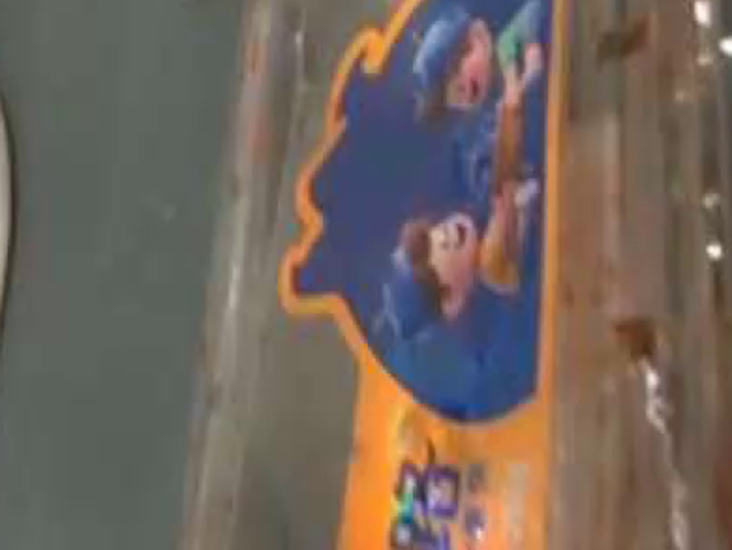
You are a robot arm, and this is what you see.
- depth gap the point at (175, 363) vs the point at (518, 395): 11.4cm
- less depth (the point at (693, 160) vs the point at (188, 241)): the point at (693, 160)
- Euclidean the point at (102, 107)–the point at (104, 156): 1.6cm
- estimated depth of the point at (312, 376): 16.2cm
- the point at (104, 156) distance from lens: 29.2cm
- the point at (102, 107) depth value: 30.1cm
